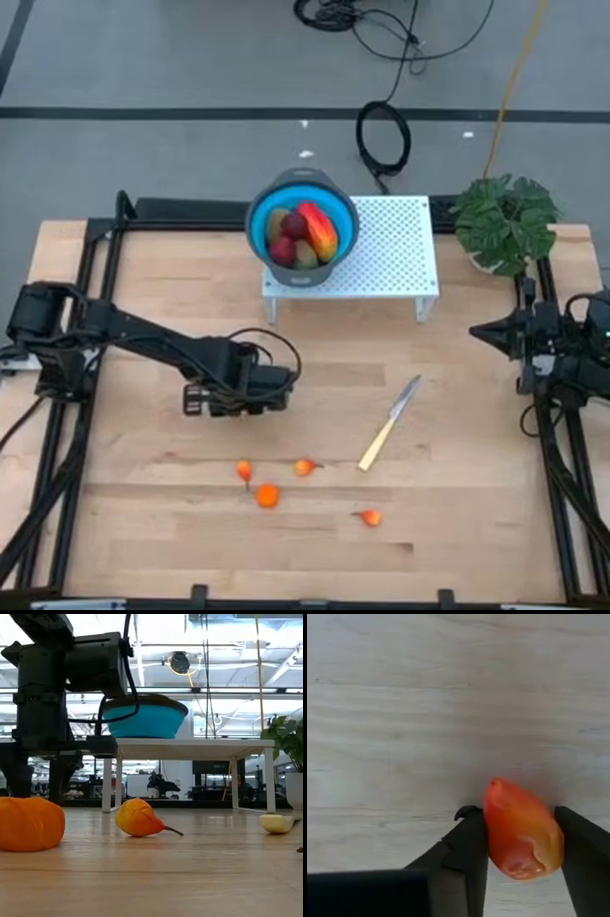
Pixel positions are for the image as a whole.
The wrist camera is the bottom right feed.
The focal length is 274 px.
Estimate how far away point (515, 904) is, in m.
0.12
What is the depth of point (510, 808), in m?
0.09
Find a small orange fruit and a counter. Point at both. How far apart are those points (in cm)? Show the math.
Small orange fruit: at (522, 829), depth ≈ 8.7 cm
Counter: at (351, 714), depth ≈ 9.1 cm
Gap in the image plane ≈ 6.8 cm
Depth gap = 9.1 − 8.7 = 0.4 cm
Total distance = √(gap in the image plane² + depth gap²) = √(6.8² + 0.4²) = 6.8 cm
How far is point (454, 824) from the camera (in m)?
0.10
